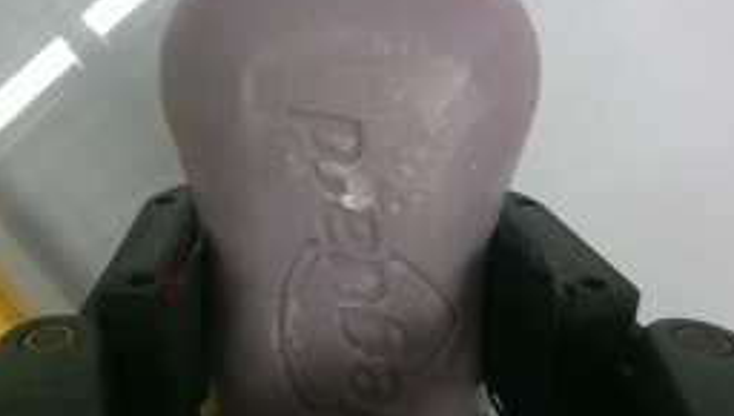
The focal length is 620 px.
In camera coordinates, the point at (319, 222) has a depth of 6.7 cm.
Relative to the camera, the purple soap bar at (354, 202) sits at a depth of 6.7 cm.
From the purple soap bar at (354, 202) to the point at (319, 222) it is 0.4 cm.
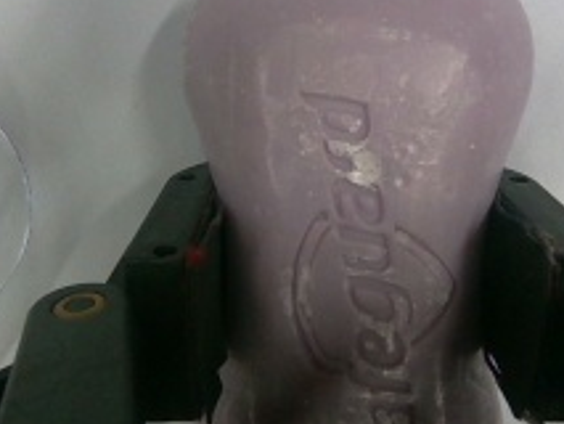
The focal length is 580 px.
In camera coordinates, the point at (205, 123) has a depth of 7.2 cm.
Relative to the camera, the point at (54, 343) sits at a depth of 6.2 cm.
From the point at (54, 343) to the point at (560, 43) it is 9.4 cm.
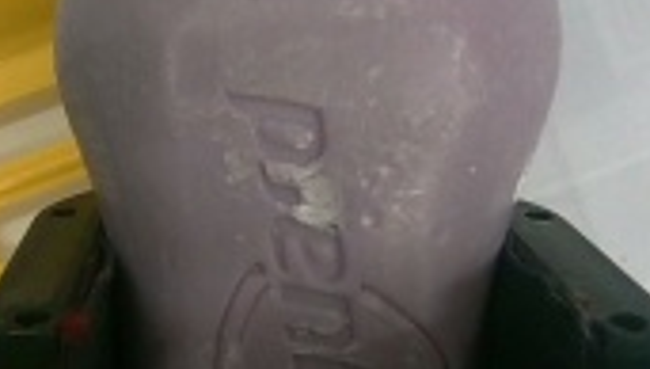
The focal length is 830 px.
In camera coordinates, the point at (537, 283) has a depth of 7.7 cm.
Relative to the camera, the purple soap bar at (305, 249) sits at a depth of 6.7 cm.
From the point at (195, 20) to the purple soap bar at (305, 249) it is 2.0 cm.
